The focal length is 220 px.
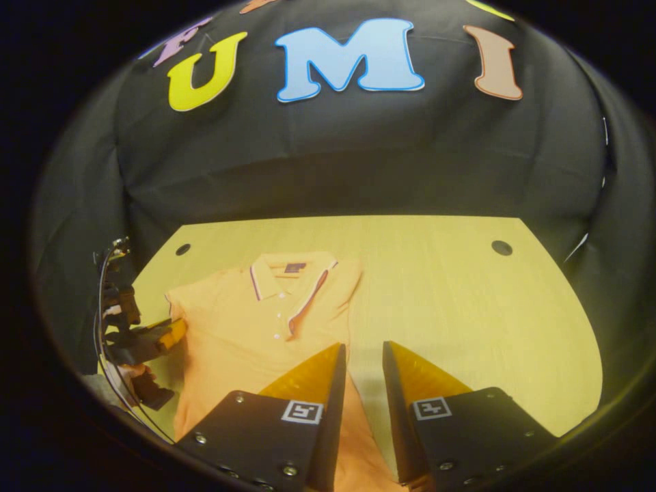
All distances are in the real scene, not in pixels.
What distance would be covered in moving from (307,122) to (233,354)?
1.816 feet

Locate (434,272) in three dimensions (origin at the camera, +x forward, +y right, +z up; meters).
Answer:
(0.371, 0.197, -0.057)

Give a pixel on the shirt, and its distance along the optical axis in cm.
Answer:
(257, 328), 32.0 cm

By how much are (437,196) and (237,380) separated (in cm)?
61.2

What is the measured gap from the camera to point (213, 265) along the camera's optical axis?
49.6 centimetres

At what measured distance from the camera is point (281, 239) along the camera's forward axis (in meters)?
0.548

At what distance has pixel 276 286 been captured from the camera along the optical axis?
0.397m

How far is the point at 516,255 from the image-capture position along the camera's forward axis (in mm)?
353

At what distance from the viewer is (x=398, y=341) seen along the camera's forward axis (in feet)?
0.898

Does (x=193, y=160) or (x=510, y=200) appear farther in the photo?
(x=193, y=160)

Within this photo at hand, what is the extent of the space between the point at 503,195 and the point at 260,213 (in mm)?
709

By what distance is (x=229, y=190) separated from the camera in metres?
0.604

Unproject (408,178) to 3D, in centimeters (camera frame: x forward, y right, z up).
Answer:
(48.8, 19.2, 19.2)

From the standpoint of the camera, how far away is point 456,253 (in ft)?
1.332

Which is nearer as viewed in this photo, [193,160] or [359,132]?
[359,132]

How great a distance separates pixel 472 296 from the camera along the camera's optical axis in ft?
1.002

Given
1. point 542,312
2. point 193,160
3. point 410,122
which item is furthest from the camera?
point 193,160

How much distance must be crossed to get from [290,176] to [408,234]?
343 millimetres
